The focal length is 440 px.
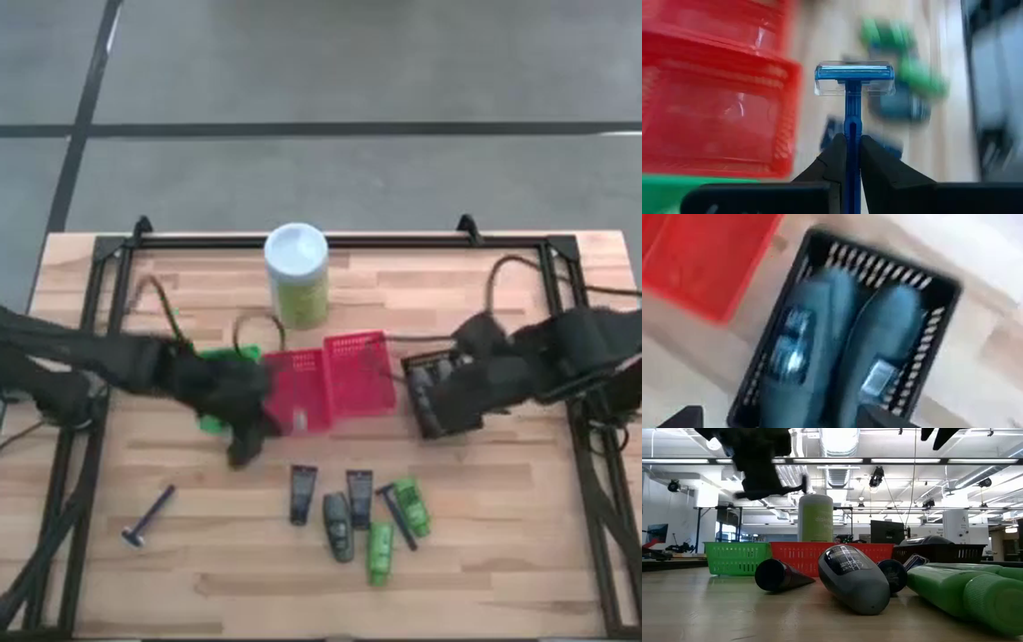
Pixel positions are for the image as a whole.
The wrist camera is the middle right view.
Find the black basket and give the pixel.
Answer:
(847,361)

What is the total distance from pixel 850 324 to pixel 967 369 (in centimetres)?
10.5

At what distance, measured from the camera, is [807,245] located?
12.27 inches

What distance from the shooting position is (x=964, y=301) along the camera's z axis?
14.62 inches

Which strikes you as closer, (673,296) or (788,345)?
(788,345)

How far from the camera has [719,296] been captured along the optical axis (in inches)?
13.89

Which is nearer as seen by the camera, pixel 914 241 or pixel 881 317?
pixel 881 317

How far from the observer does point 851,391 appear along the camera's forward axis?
1.035 feet

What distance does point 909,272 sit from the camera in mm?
324

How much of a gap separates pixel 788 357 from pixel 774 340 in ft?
0.063

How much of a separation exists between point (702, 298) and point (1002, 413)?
9.88 inches

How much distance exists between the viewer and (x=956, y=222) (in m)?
0.381

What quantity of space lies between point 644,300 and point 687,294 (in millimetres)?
39

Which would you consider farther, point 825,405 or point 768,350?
point 825,405

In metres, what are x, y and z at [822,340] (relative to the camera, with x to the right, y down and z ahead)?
(-0.008, 0.012, 0.282)

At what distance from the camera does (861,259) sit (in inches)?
12.86

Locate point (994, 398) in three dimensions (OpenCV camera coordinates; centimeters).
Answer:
(12.1, 6.0, 36.2)

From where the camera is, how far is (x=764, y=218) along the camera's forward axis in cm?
36.6
